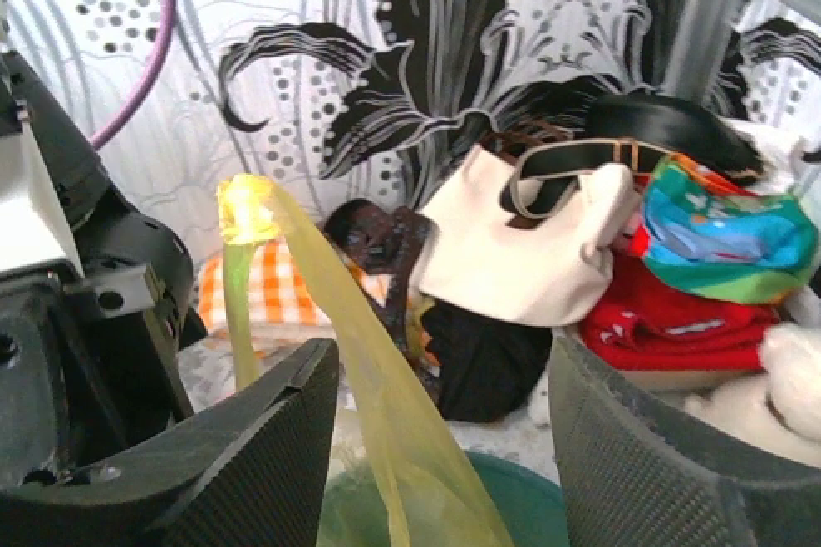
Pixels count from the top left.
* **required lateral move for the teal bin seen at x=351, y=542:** left
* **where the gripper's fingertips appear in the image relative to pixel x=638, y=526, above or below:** above
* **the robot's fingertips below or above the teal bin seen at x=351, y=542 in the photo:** above
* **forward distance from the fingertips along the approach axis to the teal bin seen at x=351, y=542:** 2.1 in
